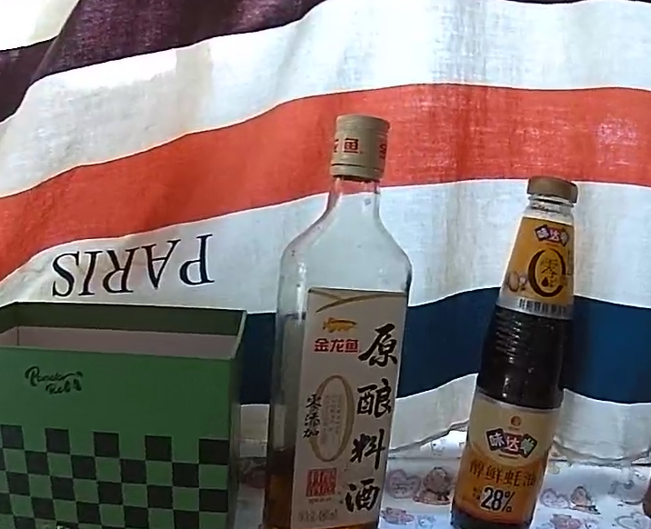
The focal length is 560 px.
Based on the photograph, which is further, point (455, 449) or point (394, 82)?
point (455, 449)

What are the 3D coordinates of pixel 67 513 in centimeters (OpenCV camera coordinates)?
(-13.6, 12.0, 24.5)

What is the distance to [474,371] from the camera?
39.0 cm

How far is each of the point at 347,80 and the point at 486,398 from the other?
0.22m

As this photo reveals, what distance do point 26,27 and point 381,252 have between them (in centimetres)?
30.6

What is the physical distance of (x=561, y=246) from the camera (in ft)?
1.07

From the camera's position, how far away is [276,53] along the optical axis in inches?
13.85

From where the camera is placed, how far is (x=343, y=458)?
29.7 centimetres

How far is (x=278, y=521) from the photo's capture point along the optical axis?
300 mm

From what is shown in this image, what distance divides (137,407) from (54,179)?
0.518 feet

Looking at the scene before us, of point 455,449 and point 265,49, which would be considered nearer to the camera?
point 265,49

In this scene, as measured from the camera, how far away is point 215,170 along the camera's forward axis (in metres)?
0.36

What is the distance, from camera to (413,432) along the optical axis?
378 mm

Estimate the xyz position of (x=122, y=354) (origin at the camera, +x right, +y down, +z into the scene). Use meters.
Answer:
(-0.093, 0.038, 0.242)

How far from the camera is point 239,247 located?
354 millimetres

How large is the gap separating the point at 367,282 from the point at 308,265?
0.106 ft

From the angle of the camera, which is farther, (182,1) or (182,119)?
(182,119)

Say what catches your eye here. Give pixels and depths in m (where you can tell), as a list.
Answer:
- green checkered open box (85,448): 0.243 m
- striped curtain (267,74): 0.353 m
- dark oyster sauce bottle (518,384): 0.328 m
- clear cooking wine bottle (336,367)
